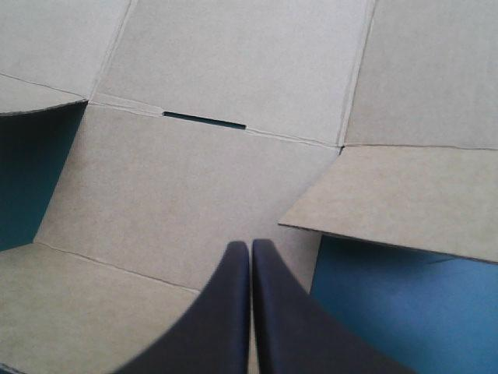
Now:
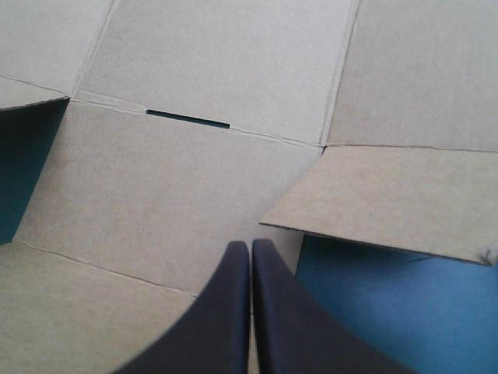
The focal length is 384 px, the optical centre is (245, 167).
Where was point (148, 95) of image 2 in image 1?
[165, 97]
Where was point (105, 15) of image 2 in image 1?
[122, 19]
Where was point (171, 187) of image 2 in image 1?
[188, 188]
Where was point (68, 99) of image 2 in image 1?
[86, 102]
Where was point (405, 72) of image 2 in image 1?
[424, 70]
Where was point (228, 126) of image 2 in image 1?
[244, 127]
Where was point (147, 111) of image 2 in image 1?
[164, 113]
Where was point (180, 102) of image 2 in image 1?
[197, 103]
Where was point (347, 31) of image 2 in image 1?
[364, 30]
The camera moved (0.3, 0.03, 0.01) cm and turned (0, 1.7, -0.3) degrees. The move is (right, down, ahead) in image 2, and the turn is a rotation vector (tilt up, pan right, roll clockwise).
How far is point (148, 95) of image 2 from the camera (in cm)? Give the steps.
Same point in image 1: (165, 97)
Lens distortion: small
Without the rotation = (165, 97) rotated by (0, -1.7, 0.3) degrees = (153, 96)
Parallax in x = 153 − 148 = 5 px, too small to triangulate
Depth ≈ 24.9 cm
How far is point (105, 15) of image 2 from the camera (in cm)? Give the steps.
Same point in image 1: (122, 19)
Lens distortion: small
Without the rotation = (122, 19) rotated by (0, -1.7, 0.3) degrees = (110, 17)
Parallax in x = 110 − 105 = 5 px, too small to triangulate
Depth ≈ 27.5 cm
